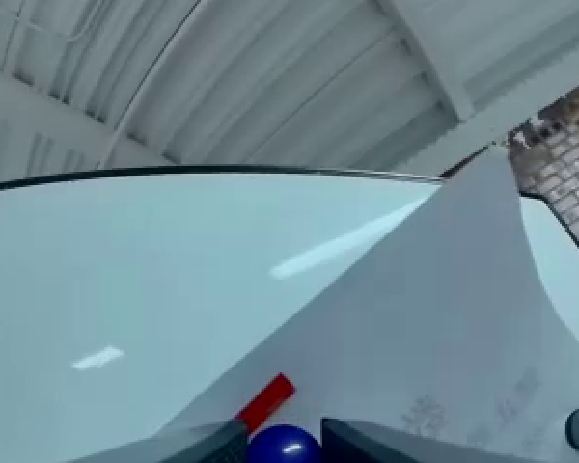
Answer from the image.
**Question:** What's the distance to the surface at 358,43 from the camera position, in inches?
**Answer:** It's 53.4in away.

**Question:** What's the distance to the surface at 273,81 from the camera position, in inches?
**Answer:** It's 57.8in away.

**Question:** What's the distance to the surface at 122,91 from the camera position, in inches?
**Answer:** It's 53.6in away.

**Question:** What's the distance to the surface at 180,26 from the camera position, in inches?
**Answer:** It's 47.0in away.

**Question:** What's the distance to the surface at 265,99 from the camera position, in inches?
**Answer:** It's 60.3in away.

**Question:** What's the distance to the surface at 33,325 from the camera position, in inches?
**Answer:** It's 9.5in away.

